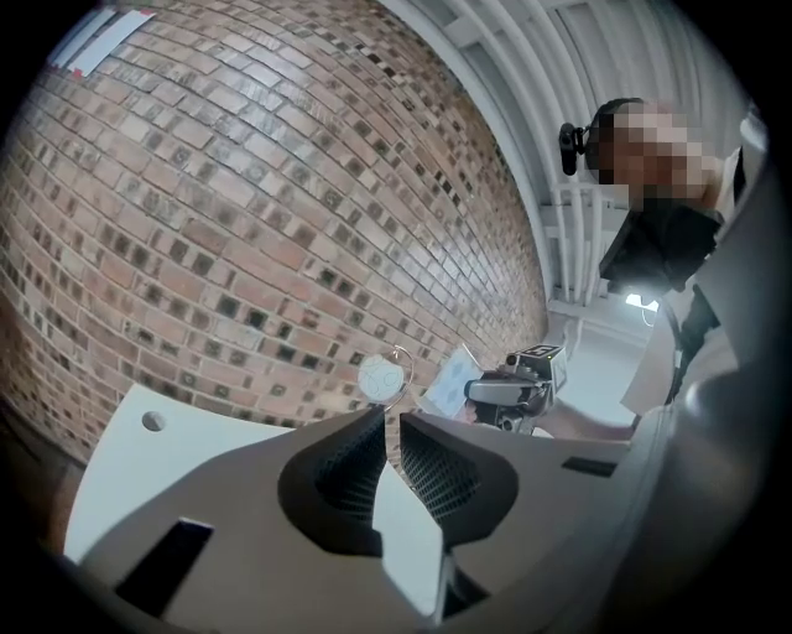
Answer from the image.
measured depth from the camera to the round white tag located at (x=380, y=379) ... 506mm
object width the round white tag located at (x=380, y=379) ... 132mm
